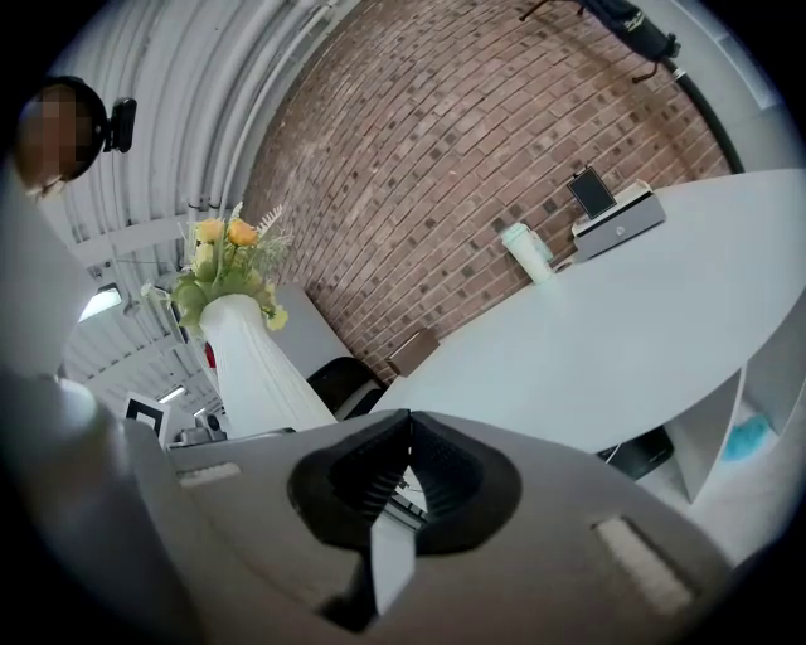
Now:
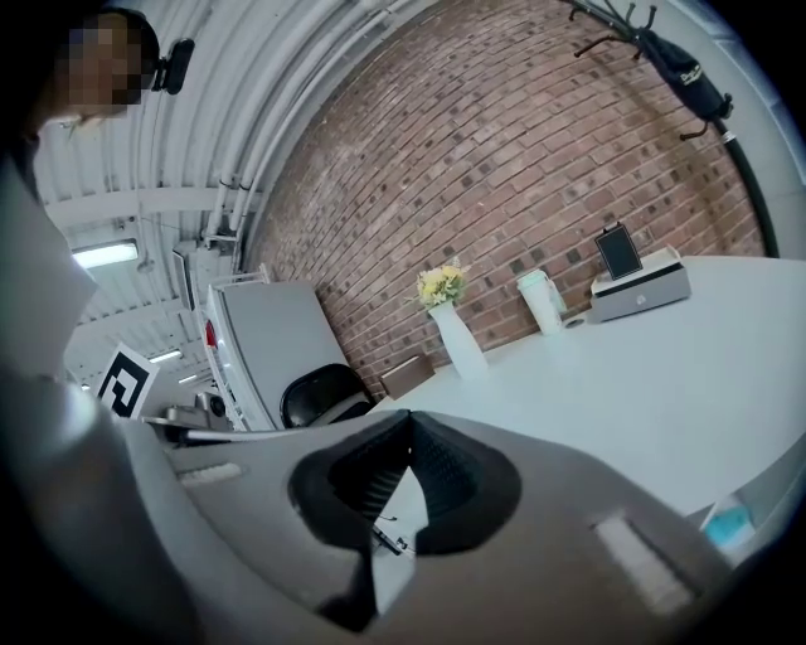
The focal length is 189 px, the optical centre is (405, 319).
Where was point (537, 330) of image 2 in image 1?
[529, 282]
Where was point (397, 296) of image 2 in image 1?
[388, 278]
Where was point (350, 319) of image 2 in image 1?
[346, 311]
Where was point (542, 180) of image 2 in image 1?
[507, 140]
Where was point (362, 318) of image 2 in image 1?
[357, 307]
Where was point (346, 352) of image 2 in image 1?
[349, 344]
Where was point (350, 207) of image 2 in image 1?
[325, 201]
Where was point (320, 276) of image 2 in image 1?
[307, 276]
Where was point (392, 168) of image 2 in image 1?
[359, 154]
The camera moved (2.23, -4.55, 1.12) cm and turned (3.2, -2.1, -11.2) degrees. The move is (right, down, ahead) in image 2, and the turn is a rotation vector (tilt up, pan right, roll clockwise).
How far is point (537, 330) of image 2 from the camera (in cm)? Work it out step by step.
Match in image 1: (529, 282)
Lens distortion: too large to triangulate
Depth by eye: about 59.7 cm
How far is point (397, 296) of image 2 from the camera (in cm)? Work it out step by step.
Match in image 1: (388, 278)
Lens distortion: small
Corrected for the turn = (388, 278) rotated by (-3.2, 2.1, 11.2) degrees = (402, 287)
Parallax in y = 287 - 296 = -9 px, too small to triangulate
Depth by eye: about 87.8 cm
